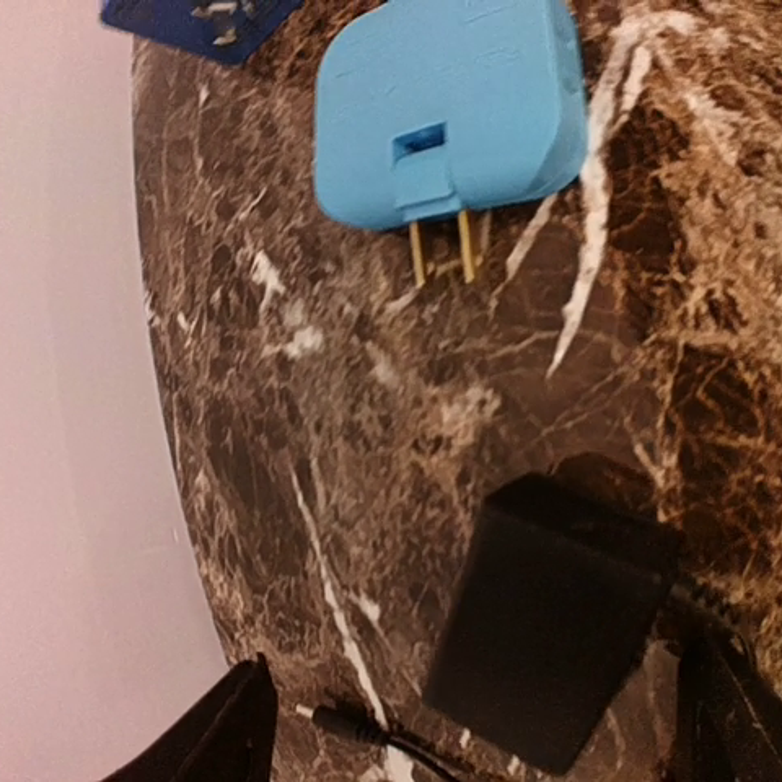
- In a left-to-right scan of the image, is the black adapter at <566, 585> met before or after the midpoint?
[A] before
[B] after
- B
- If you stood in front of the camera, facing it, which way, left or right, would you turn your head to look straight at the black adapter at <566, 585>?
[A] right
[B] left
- B
